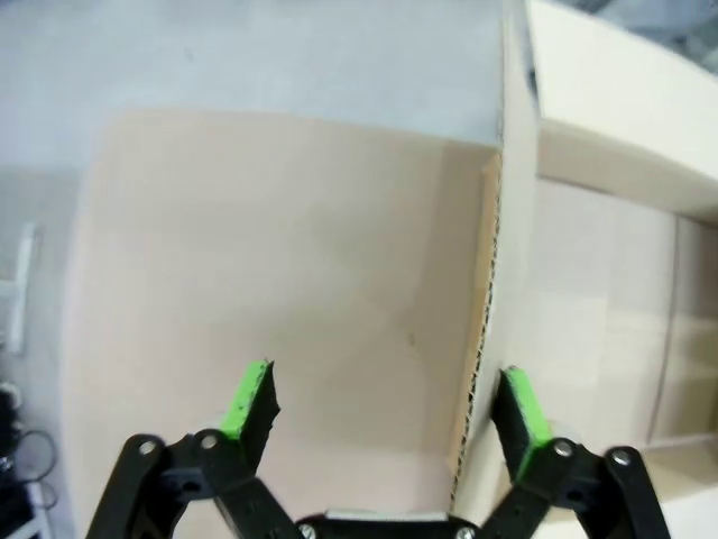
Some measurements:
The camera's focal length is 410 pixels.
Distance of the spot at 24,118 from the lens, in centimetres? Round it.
Close to 74 cm.
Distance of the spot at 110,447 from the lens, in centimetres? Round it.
Close to 31 cm.
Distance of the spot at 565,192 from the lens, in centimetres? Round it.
Close to 33 cm.
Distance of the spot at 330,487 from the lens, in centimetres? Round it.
Close to 32 cm.
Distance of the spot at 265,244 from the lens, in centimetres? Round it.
Close to 32 cm.
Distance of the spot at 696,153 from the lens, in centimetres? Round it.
Close to 22 cm.
